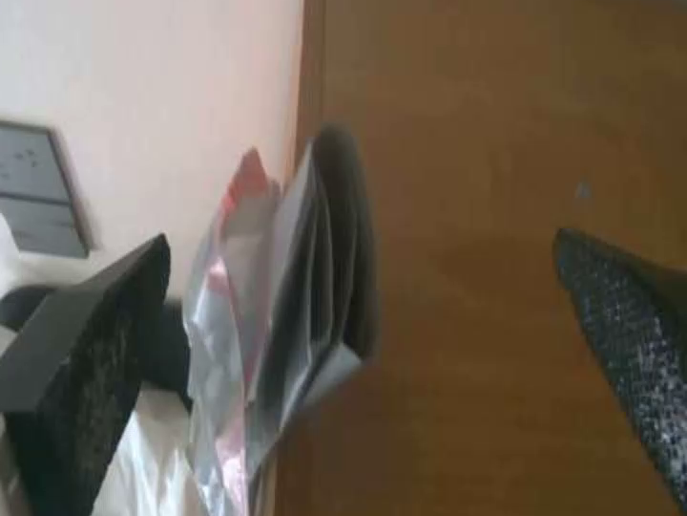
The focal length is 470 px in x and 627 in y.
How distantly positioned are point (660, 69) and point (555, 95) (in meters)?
0.094

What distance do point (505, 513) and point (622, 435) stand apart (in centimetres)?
6.3

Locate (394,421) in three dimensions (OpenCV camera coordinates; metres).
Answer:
(0.019, 0.047, 0.179)

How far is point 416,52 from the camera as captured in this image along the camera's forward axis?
26.8 centimetres

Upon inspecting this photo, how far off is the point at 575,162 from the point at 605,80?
2.69 inches

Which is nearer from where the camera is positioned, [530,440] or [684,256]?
[530,440]

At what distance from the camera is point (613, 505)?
184 mm

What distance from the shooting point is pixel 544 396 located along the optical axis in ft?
0.644

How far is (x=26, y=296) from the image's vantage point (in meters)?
0.638

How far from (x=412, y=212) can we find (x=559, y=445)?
0.095 meters

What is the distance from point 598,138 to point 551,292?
0.097 metres

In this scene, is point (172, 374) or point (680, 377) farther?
point (172, 374)

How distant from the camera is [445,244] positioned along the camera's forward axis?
21.7 centimetres

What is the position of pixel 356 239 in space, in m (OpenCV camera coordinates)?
(0.003, -0.004, 0.120)

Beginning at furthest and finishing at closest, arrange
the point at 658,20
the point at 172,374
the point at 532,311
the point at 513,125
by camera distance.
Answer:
1. the point at 172,374
2. the point at 658,20
3. the point at 513,125
4. the point at 532,311

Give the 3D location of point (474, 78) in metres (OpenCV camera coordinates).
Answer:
(0.076, -0.078, 0.269)

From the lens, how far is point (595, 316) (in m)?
0.113

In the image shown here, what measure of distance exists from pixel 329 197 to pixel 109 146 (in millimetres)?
420

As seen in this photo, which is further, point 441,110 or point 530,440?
point 441,110

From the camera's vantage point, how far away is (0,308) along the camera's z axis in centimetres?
64.0

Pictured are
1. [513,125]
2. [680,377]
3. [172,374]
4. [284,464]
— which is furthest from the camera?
[172,374]

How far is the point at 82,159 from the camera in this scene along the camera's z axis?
1.555 ft

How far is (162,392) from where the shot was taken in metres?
0.679
